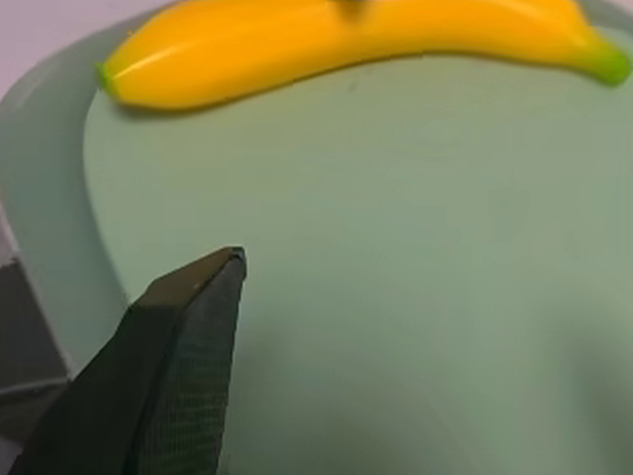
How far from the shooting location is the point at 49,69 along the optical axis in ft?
0.905

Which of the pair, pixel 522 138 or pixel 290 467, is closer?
pixel 290 467

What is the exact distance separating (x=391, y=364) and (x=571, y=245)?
0.197ft

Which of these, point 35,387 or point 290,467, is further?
point 35,387

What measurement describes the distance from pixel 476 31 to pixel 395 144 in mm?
52

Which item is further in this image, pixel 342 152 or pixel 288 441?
pixel 342 152

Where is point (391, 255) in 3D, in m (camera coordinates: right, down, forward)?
(0.020, 0.005, 0.207)

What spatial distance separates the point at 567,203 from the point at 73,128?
15.1 cm

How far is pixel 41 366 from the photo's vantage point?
3.815ft

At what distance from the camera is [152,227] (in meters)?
0.221

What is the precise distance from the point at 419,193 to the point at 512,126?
1.63 inches

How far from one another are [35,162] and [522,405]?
0.514 feet

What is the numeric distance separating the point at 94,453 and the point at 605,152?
186 millimetres

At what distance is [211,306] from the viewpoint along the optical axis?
0.370 feet

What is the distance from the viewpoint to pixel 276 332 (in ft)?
0.630

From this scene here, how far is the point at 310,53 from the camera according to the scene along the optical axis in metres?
0.253

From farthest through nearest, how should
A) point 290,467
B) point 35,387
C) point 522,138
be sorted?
point 35,387 → point 522,138 → point 290,467

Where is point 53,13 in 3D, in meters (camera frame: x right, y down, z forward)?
(-0.096, -0.083, 0.306)

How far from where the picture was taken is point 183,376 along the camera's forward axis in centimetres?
9.9

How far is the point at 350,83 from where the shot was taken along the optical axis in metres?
0.262

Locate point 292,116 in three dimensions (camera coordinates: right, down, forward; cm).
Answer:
(-0.7, -3.8, 25.2)

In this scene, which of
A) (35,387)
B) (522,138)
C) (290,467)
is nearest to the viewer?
(290,467)

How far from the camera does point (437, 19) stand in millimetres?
255
